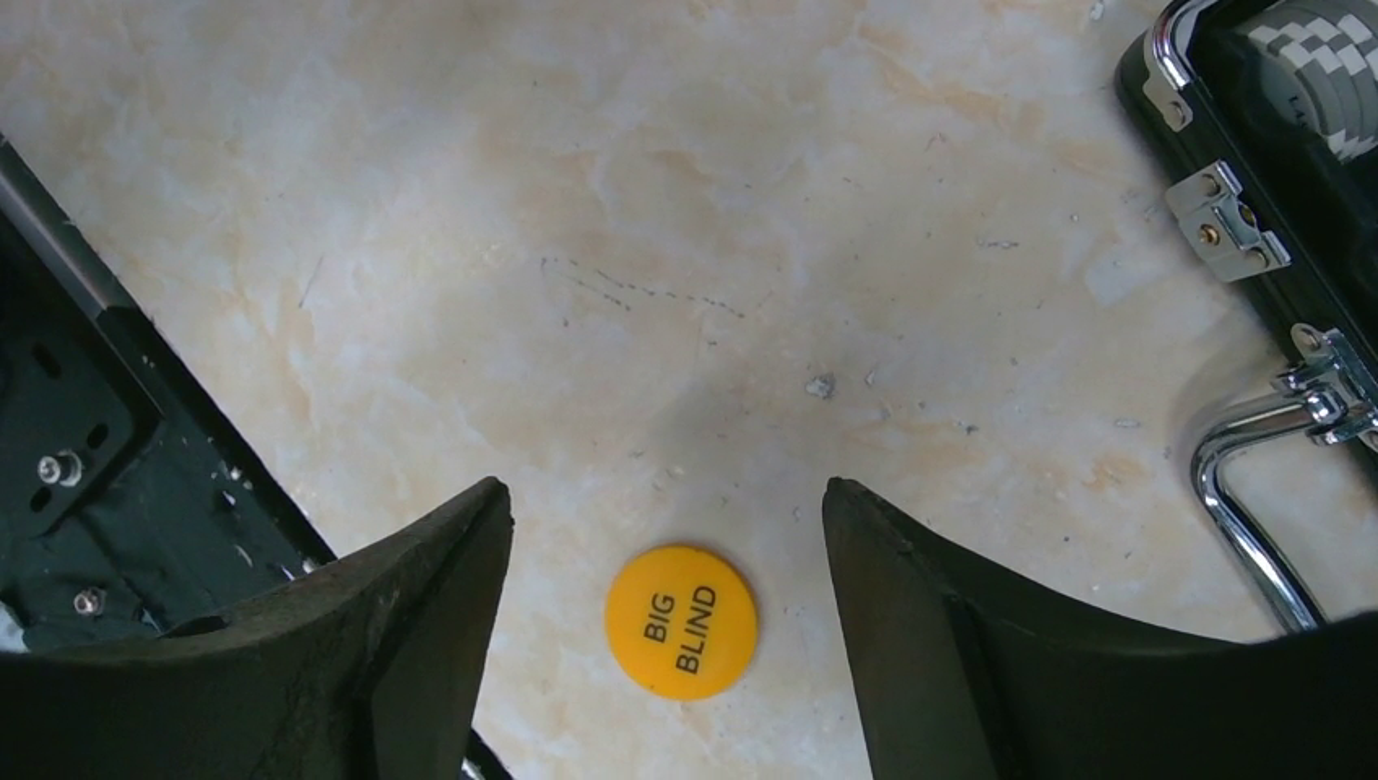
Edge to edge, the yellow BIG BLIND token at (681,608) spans 5cm.
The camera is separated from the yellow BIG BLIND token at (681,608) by 22cm.
